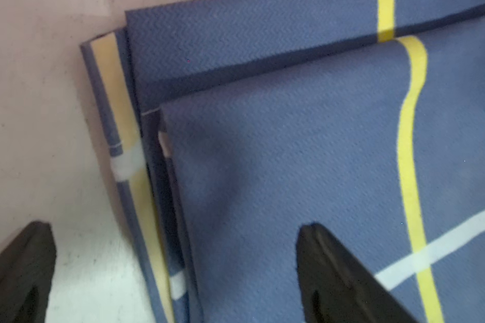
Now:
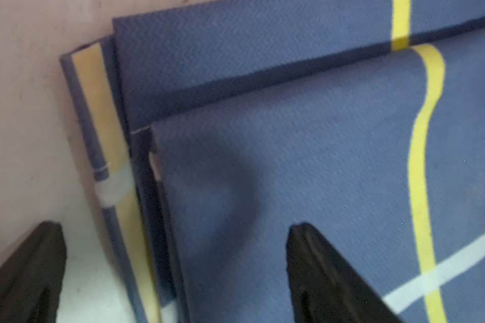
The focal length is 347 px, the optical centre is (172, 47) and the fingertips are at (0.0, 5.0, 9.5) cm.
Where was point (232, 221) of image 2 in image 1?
[234, 195]
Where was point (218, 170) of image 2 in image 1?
[220, 146]
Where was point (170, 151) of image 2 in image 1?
[177, 128]
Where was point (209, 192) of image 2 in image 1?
[213, 166]
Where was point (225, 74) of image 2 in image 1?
[225, 62]
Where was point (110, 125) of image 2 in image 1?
[123, 106]
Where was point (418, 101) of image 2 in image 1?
[404, 88]
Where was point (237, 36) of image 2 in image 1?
[236, 27]
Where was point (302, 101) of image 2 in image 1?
[296, 85]
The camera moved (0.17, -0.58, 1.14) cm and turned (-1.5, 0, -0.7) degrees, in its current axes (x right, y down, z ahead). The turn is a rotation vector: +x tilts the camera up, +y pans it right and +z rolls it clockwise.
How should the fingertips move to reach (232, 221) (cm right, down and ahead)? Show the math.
Same point in image 1: (234, 195)
Lens distortion: small
Without the rotation = (234, 195) rotated by (1.5, 0, 0.7) degrees = (232, 185)
Disparity in y = 185 - 221 = -36 px
Pixels from centre = 185 - 47 = 138 px
Depth = (focal length * move down - pixels from centre * move ahead) / disparity = (347 * (-0.58) - 138 * 1.14) / (-36) = (-201.26 - 157.32) / (-36) = -358.58 / (-36) = 10.0 cm
Right of the camera ≈ 1.7 cm
Down from the camera ≈ 4.7 cm
From the fingertips = (right, down, depth) - fingertips = (1.7, 4.7, 10.0) - (0.0, 5.0, 9.5) = (1.7, -0.3, 0.5) cm
Between the fingers? maybe
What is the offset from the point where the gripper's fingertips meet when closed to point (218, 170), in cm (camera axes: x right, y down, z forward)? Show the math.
Same point in image 1: (220, 146)
Lens distortion: small
Without the rotation = (220, 146) rotated by (1.5, 0, 0.7) degrees = (219, 137)
Disparity in y = 137 - 170 = -33 px
Pixels from centre = 137 - 47 = 90 px
Depth = (focal length * move down - pixels from centre * move ahead) / disparity = (347 * (-0.58) - 90 * 1.14) / (-33) = (-201.26 - 102.6) / (-33) = -303.86 / (-33) = 9.2 cm
Right of the camera ≈ 1.2 cm
Down from the camera ≈ 3.1 cm
From the fingertips = (right, down, depth) - fingertips = (1.2, 3.1, 9.2) - (0.0, 5.0, 9.5) = (1.2, -1.9, -0.3) cm
Between the fingers? no
